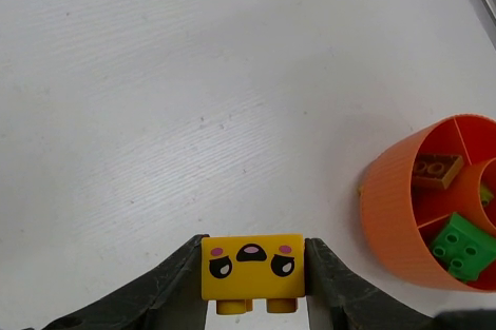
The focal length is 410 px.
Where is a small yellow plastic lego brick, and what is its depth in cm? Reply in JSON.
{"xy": [246, 268], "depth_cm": 12.7}
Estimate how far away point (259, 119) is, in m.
0.384
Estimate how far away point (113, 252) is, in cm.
32.4
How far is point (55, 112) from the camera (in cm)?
32.6
